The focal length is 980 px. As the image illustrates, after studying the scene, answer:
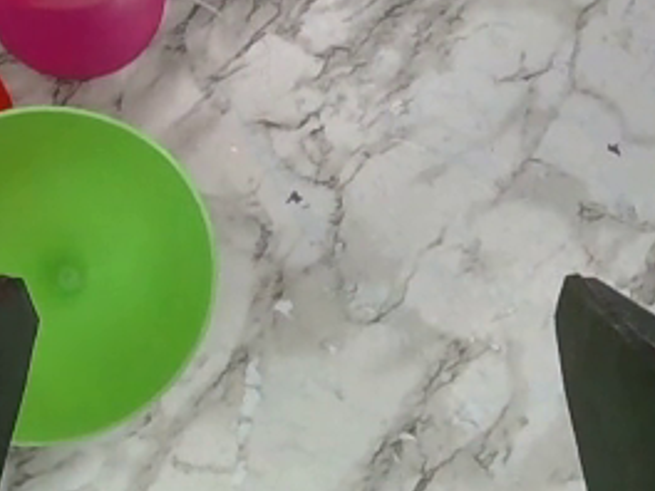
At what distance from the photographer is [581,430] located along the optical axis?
0.458ft

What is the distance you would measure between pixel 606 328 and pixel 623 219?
1.121ft

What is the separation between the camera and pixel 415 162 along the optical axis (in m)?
0.432

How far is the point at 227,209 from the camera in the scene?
1.360ft

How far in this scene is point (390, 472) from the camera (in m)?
0.425

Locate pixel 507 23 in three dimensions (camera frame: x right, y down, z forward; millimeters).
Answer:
(83, -103, 444)

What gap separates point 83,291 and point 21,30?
11.1 cm

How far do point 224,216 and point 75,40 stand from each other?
0.095 meters

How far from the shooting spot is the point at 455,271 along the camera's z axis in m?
0.434

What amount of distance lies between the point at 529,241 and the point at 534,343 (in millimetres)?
46

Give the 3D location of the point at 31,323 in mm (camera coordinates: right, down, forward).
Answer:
(-46, 12, 153)

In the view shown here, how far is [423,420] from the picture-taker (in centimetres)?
42.8

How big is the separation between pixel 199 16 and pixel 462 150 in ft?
0.429

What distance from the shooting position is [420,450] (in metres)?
0.428

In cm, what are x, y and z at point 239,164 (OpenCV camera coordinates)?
(-3.8, -3.5, 41.6)

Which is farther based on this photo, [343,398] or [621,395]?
[343,398]

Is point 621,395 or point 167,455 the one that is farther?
point 167,455

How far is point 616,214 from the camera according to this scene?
1.479 ft

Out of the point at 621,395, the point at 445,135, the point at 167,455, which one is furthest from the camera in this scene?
the point at 445,135

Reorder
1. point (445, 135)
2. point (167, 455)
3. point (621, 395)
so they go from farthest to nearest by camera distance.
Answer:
point (445, 135) → point (167, 455) → point (621, 395)

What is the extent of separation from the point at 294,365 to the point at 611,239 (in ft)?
0.520

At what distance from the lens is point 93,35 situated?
387 millimetres

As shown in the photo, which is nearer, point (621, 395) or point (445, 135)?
point (621, 395)
